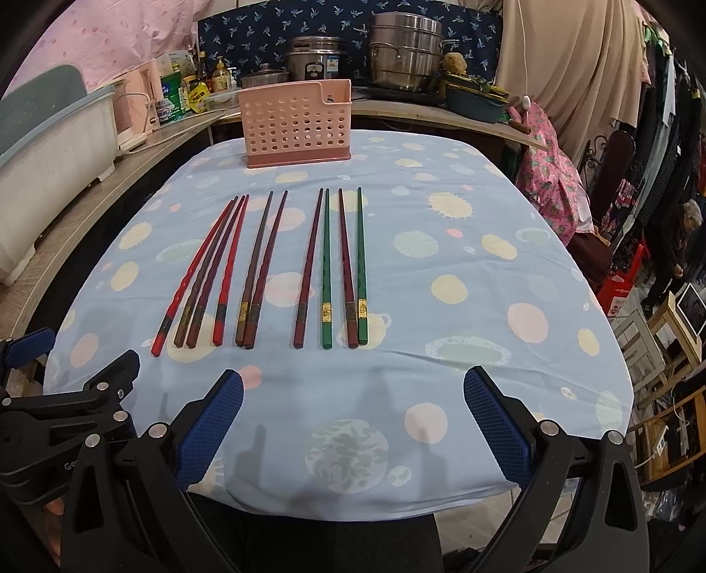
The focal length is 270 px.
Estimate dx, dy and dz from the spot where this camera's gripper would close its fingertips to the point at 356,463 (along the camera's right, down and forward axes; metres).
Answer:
(0.000, 0.066, 0.017)

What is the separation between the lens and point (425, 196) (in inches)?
13.85

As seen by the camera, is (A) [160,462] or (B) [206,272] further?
(B) [206,272]

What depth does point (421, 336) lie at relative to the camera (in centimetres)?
20.9

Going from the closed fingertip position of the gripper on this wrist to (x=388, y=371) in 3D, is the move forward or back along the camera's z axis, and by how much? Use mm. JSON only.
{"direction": "forward", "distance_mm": 60}

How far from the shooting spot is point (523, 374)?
0.603ft

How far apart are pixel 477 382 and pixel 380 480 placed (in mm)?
94

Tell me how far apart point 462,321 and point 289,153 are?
0.38 metres

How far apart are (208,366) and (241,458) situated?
7.6 centimetres

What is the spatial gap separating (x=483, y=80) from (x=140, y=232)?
3.189ft

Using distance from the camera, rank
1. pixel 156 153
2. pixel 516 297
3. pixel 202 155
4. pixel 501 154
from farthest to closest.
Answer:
pixel 501 154
pixel 202 155
pixel 156 153
pixel 516 297

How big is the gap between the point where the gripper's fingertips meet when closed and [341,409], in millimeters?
57

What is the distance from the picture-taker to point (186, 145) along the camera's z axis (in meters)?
0.53

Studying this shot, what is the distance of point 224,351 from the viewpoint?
19.5cm

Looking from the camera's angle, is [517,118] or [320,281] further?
[517,118]

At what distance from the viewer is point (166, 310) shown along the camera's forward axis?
8.57 inches

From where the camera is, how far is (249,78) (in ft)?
2.29

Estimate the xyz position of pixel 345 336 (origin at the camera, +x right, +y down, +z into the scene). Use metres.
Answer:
(-0.007, 0.031, 0.209)

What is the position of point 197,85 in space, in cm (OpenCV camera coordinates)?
(-63.2, -84.9, 71.3)

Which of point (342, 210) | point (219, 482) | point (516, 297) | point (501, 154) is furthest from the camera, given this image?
point (501, 154)

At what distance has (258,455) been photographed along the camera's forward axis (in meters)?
0.14

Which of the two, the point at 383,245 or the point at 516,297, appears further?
the point at 383,245

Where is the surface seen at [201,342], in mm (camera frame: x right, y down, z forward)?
(-126, 38, 198)

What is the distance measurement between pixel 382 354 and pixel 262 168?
0.38 m

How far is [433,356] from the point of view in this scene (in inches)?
7.74

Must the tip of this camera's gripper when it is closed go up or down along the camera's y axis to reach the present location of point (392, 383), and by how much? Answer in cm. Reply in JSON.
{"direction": "down", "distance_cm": 2.4}

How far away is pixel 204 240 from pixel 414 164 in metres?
0.35
